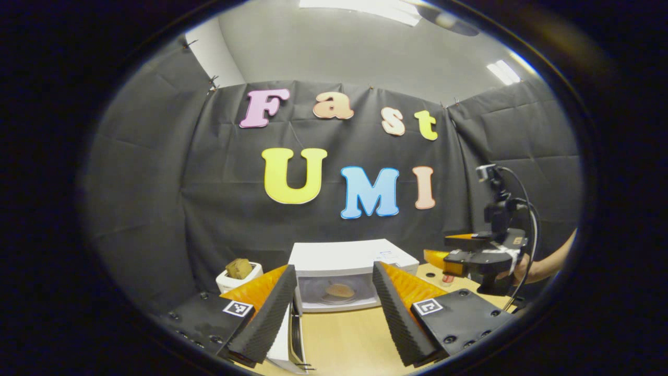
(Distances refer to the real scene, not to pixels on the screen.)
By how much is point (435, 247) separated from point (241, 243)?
120.1cm

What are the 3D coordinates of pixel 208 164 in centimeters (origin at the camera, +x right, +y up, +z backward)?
(-67.6, 16.2, -71.0)

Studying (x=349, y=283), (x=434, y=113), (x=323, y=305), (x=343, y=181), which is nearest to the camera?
(x=323, y=305)

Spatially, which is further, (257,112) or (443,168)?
(443,168)

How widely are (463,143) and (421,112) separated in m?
0.43

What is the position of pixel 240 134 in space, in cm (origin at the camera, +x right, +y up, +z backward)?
(-52.3, 35.9, -78.7)

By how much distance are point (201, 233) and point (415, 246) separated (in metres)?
1.29

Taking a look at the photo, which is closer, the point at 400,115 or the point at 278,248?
the point at 278,248

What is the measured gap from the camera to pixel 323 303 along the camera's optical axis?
520mm

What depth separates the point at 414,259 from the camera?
1.523ft

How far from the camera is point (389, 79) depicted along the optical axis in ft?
5.56

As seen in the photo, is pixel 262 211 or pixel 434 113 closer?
pixel 262 211

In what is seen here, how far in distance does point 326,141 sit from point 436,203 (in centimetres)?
84.3

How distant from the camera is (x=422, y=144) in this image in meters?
1.01

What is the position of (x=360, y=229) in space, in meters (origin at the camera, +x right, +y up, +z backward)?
(0.152, -0.243, -0.897)

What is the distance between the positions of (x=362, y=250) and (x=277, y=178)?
560 mm

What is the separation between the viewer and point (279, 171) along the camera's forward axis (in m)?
0.82

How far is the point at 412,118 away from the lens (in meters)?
1.03

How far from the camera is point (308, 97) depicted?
91.7cm

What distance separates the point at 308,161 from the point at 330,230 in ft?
1.42

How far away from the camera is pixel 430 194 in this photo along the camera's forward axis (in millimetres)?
970

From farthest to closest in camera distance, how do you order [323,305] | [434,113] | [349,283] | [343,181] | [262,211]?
[434,113] > [343,181] > [262,211] > [349,283] > [323,305]

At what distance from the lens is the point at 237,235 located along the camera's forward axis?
73.4 cm
